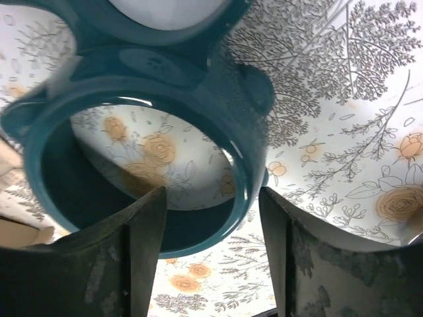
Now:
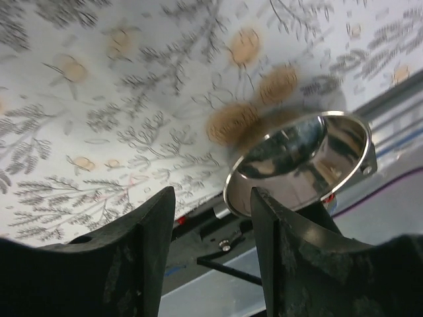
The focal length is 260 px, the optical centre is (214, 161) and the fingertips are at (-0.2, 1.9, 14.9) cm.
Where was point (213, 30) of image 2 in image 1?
[382, 137]
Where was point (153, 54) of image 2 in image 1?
[333, 157]
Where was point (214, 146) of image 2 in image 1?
[383, 221]
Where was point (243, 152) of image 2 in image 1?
[416, 229]
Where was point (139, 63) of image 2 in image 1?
[322, 162]
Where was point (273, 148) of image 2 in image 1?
out of view
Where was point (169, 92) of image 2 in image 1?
[343, 180]
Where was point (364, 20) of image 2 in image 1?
out of view
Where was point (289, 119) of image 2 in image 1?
out of view
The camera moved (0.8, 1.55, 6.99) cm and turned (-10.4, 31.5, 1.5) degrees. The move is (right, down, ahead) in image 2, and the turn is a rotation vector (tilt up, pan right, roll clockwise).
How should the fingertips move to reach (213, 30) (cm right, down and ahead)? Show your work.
In image 1: (382, 137)
Lens distortion: small
Without the rotation = (382, 137) rotated by (10.4, -31.5, -1.5) degrees = (221, 93)
Shift in y = 93 - 30 = 63 px
Pixels from centre = 93 - 161 = -68 px
Depth = (focal length * move down - pixels from centre * move ahead) / shift = (260 * 1.55 - (-68) * 6.99) / 63 = (403 - (-475.32)) / 63 = 878.32 / 63 = 13.9 cm
Right of the camera = (x - centre x) * depth / focal length = (213 - 214) * 13.9 / 260 = -0.1 cm
Down from the camera = (y - centre y) * depth / focal length = (30 - 161) * 13.9 / 260 = -7.0 cm
From the fingertips = (right, down, depth) - fingertips = (-0.1, -7.0, 13.9) - (-0.2, 1.9, 14.9) = (0.1, -8.9, -1.0) cm
Is that point where the fingertips would close? no
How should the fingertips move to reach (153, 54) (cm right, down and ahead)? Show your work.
In image 1: (333, 157)
Lens distortion: small
Without the rotation = (333, 157) rotated by (10.4, -31.5, -1.5) degrees = (182, 109)
Shift in y = 109 - 54 = 55 px
Pixels from centre = 109 - 161 = -52 px
Depth = (focal length * move down - pixels from centre * move ahead) / shift = (260 * 1.55 - (-52) * 6.99) / 55 = (403 - (-363.48)) / 55 = 766.48 / 55 = 13.9 cm
Right of the camera = (x - centre x) * depth / focal length = (153 - 214) * 13.9 / 260 = -3.3 cm
Down from the camera = (y - centre y) * depth / focal length = (54 - 161) * 13.9 / 260 = -5.7 cm
From the fingertips = (right, down, depth) - fingertips = (-3.3, -5.7, 13.9) - (-0.2, 1.9, 14.9) = (-3.1, -7.6, -1.0) cm
Is that point where the fingertips would close? no
